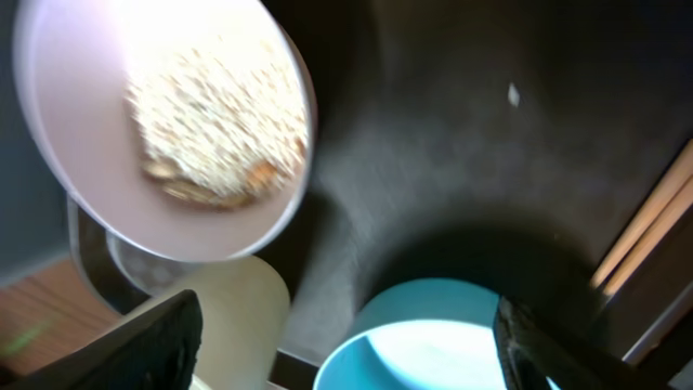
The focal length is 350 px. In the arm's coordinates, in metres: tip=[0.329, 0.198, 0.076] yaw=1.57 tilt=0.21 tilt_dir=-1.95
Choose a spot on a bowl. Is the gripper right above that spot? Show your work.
Bowl: at (70, 39)
Going straight down, the gripper lands at: (378, 205)
Offset right in the image ~ -0.121 m
Offset up in the image ~ 0.075 m
Image right, in the arm's axes = (cos(yaw), sin(yaw)) = (cos(1.57), sin(1.57)) = (0.001, 1.000)
Image up, in the arm's axes = (-sin(yaw), cos(yaw)) = (-1.000, 0.001)
Move = offset right * image right + offset up * image up = -0.121 * (0.001, 1.000) + 0.075 * (-1.000, 0.001) = (-0.075, -0.121) m
Goal = tip + move = (0.329, 0.198) + (-0.075, -0.121) = (0.254, 0.077) m
Length of the move = sqrt((-0.075)**2 + (-0.121)**2) = 0.142 m
Lined up (within 0.02 m)? 0.142 >= 0.02, so no
